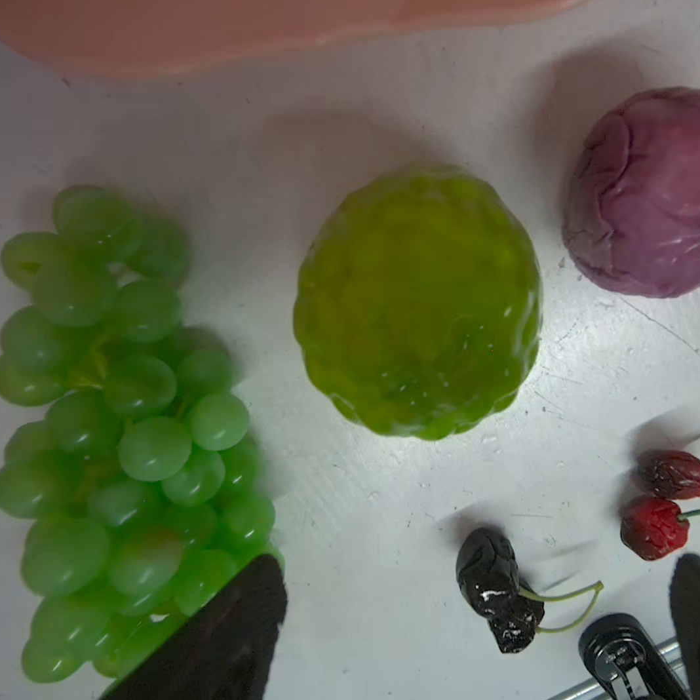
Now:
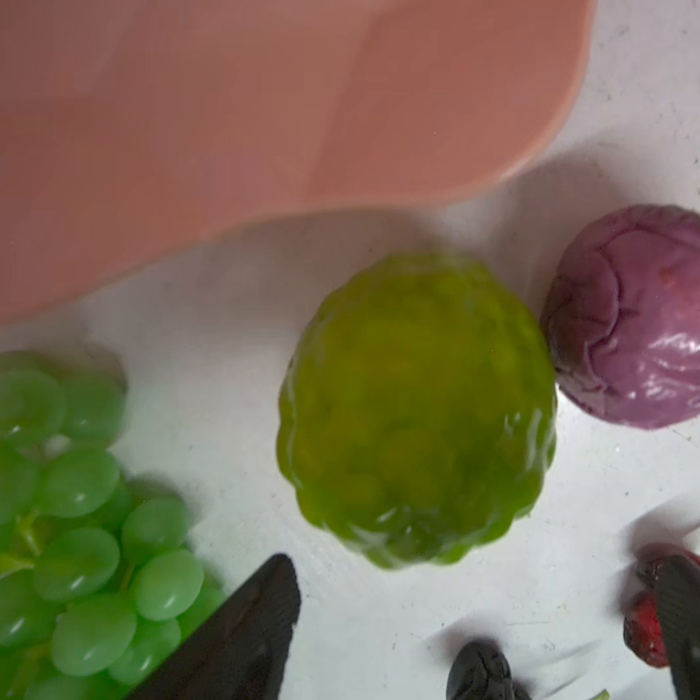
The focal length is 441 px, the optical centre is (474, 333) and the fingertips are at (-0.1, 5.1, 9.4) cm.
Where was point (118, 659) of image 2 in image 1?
[173, 476]
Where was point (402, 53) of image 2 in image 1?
out of view
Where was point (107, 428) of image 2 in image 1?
[173, 268]
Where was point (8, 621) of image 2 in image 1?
[75, 433]
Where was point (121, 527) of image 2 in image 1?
[178, 365]
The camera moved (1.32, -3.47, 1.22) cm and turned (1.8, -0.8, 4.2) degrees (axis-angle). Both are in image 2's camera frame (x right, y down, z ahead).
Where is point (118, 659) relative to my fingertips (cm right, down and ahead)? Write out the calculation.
In image 1: (173, 476)
Lens distortion: small
Corrected for the turn = (173, 476) rotated by (-1.8, 0.8, -4.2) degrees = (190, 512)
Parallax in y = 512 - 659 = -147 px
Pixels from centre = 512 - 333 = 179 px
Depth = (focal length * move down - pixels from centre * move ahead) / parallax = (441 * (-3.47) - 179 * 1.22) / (-147) = (-1530.27 - 218.38) / (-147) = -1748.65 / (-147) = 11.9 cm
Right of the camera ~ -9.7 cm
Down from the camera ~ 8.3 cm
From the fingertips = (right, down, depth) - fingertips = (-9.7, 8.3, 11.9) - (-0.1, 5.1, 9.4) = (-9.6, 3.2, 2.5) cm
Would the fingertips close on that exact spot? no
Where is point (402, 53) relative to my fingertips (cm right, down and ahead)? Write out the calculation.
In image 1: out of view, so can't triangulate
Estimated depth ~ 9.2 cm
Right of the camera ~ -1.5 cm
Down from the camera ~ -5.5 cm
From the fingertips = (right, down, depth) - fingertips = (-1.5, -5.5, 9.2) - (-0.1, 5.1, 9.4) = (-1.4, -10.6, -0.2) cm
Would the fingertips close on that exact spot? no
